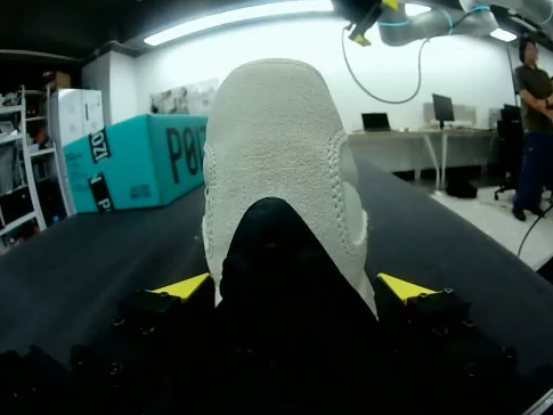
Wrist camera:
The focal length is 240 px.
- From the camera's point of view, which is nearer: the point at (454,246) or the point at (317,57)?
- The point at (454,246).
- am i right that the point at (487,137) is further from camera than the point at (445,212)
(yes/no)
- Yes.
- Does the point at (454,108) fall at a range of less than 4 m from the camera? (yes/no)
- Yes.
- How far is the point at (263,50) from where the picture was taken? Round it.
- ~2.8 m.
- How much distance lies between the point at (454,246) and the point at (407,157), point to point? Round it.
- ~3.4 m.
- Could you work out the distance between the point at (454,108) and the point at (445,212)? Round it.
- ~3.7 m.
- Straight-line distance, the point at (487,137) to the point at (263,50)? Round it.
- ~3.7 m.
